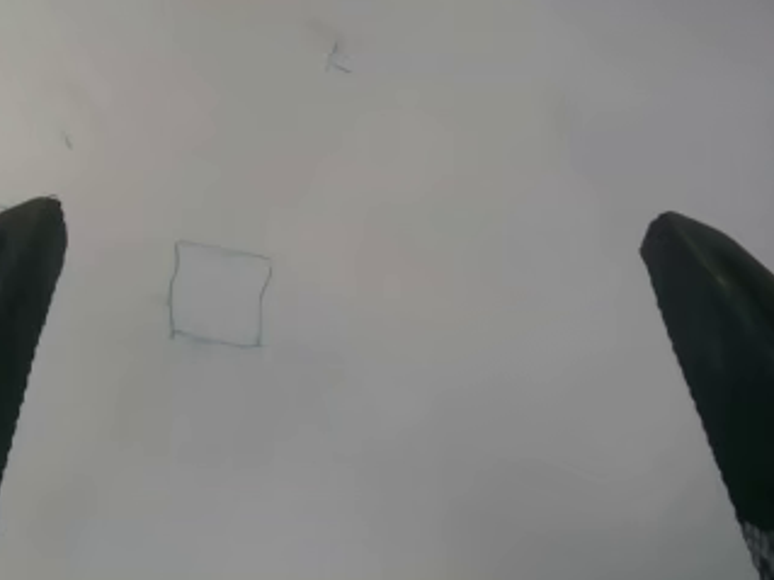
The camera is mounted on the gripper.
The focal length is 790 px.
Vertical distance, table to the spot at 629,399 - 0.0 centimetres
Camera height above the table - 40.8 centimetres
